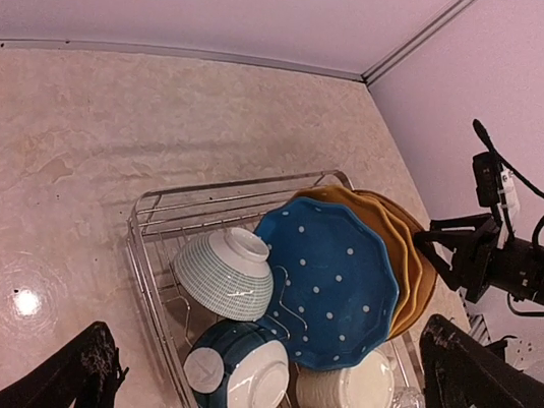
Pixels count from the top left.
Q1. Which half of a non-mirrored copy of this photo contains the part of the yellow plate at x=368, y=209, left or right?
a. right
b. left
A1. a.

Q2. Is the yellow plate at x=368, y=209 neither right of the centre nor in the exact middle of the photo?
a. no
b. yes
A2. a.

